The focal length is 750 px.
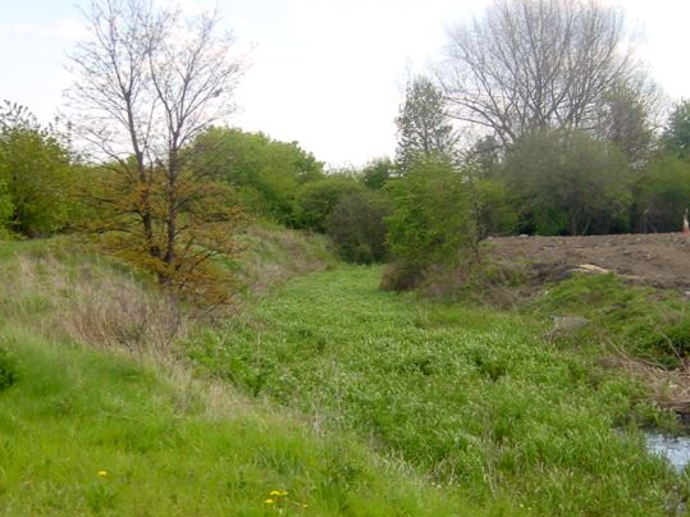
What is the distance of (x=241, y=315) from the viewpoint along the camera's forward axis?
18290 millimetres

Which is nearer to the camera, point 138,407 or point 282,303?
point 138,407

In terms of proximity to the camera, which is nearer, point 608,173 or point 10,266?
point 10,266

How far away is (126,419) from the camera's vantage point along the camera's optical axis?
23.3 ft

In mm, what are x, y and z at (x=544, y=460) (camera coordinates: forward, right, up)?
(8467, 2291, -2311)

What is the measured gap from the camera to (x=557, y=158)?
34730mm

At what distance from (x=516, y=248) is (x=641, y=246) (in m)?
5.01

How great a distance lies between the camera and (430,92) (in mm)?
47014

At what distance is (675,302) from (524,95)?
102 ft

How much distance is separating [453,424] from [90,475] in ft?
17.1

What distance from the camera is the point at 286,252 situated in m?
38.8

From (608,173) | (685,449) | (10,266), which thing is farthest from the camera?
(608,173)

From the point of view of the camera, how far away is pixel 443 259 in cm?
2686

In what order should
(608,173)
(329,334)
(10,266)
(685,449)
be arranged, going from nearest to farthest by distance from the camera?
(685,449)
(329,334)
(10,266)
(608,173)

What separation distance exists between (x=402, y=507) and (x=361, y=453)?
4.25 feet

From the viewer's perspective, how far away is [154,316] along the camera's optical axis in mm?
12815

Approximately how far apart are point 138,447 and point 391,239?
76.9ft

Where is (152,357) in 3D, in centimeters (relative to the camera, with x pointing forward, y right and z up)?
(991, -251, -130)

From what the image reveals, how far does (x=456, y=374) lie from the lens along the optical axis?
1275 cm

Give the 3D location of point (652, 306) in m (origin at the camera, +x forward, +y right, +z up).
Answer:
(16.71, 6.91, -1.08)

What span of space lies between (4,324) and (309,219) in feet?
121

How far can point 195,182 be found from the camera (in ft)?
59.8

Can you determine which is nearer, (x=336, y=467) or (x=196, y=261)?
(x=336, y=467)
